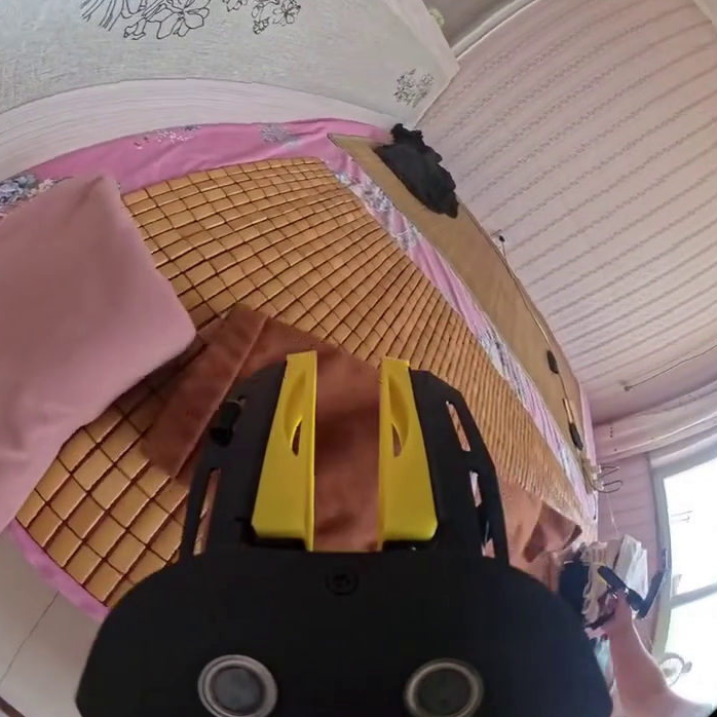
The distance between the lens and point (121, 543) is 183 millimeters.
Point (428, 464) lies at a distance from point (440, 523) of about 18 millimeters.
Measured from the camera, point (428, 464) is 77 millimeters away.
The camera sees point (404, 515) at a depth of 65 millimeters.
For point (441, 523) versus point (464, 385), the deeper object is point (464, 385).
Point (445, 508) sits 66 millimeters from the camera.
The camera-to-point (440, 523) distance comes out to 63 millimeters.
